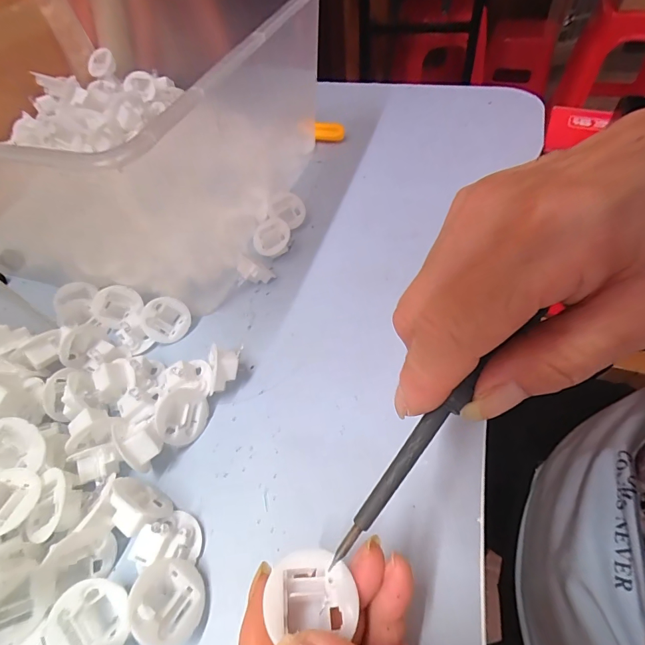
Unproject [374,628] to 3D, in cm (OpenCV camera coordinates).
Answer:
(1.9, 11.1, 14.0)

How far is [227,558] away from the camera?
0.623 ft

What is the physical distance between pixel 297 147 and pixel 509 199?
1.123 feet

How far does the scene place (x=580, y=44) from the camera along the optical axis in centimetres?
148.7

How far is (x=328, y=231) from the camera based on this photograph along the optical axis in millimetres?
342

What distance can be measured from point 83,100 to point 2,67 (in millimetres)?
84

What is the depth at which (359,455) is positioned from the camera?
0.22m

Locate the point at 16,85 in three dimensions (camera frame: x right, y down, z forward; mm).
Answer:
(-296, -230, 373)

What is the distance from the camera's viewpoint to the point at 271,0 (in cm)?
37.8

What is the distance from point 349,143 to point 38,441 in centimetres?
38.9

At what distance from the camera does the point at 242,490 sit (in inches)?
8.26

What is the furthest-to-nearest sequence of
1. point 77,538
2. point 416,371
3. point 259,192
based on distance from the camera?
point 259,192 > point 77,538 > point 416,371

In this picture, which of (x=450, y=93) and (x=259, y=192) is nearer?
(x=259, y=192)

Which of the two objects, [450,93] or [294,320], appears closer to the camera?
[294,320]

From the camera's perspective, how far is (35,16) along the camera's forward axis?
39.6cm

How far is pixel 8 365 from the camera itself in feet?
0.77

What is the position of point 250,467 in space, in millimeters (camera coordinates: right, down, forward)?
(-41, 82, 218)

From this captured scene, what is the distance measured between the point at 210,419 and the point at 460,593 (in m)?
0.16

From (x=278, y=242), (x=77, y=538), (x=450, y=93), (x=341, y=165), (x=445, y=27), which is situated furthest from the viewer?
(x=445, y=27)

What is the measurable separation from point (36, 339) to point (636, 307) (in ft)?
0.99

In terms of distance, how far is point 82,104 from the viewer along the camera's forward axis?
0.36 metres

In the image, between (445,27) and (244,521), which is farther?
(445,27)

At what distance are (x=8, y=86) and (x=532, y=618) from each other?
619 mm
